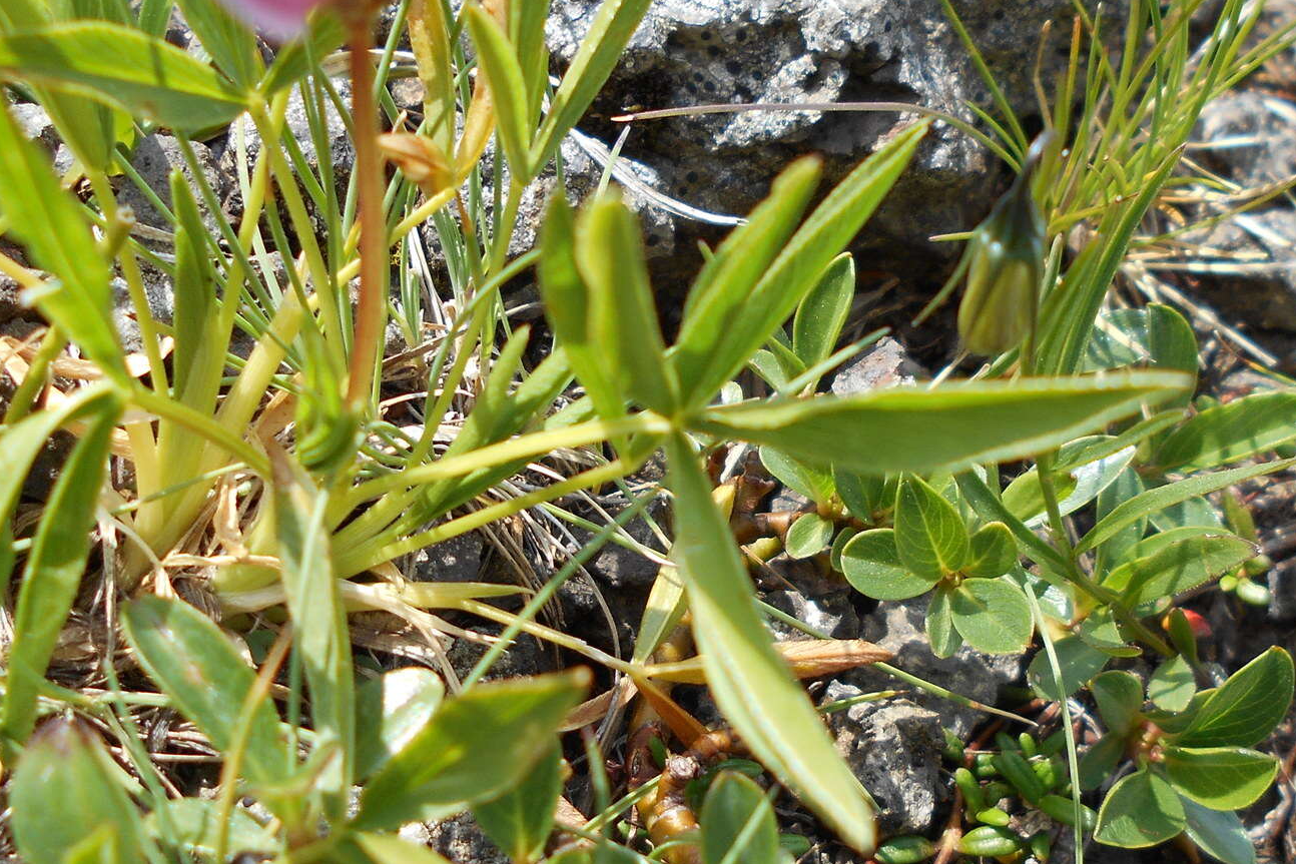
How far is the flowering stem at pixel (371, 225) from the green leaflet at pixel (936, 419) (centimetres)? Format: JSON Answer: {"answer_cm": 4.7}
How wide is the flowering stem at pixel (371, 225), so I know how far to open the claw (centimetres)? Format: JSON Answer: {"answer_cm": 0.2}
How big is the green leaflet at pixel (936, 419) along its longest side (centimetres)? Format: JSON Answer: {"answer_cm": 3.5}
